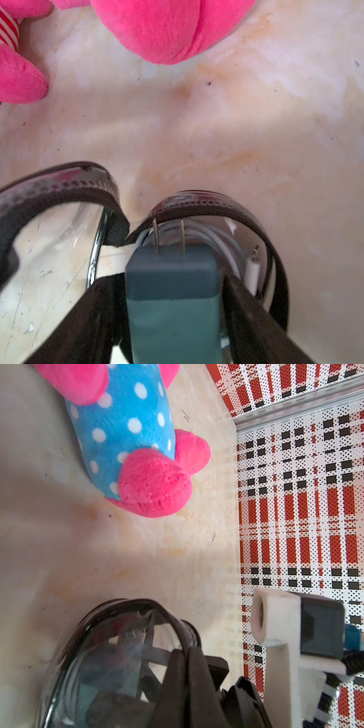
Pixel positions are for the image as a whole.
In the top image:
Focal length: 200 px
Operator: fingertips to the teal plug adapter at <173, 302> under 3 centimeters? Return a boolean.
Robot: True
